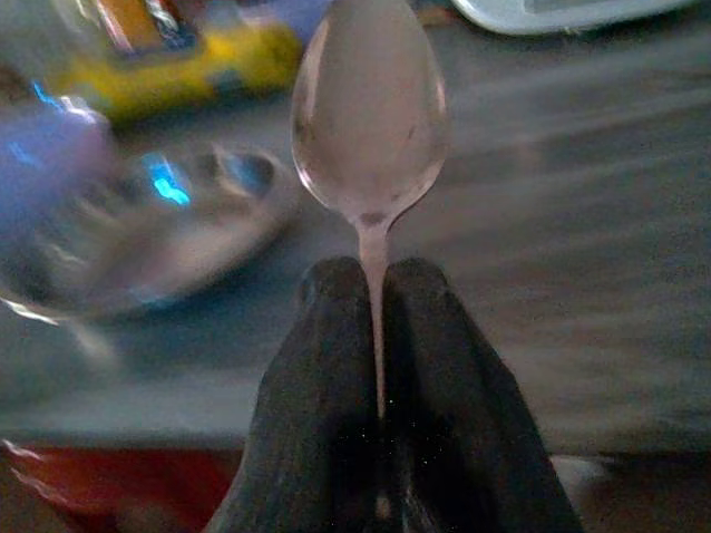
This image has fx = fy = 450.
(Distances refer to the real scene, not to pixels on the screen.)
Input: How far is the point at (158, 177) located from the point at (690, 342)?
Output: 29.5 centimetres.
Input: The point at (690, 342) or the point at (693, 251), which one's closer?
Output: The point at (690, 342).
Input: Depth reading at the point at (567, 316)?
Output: 17.0 centimetres.
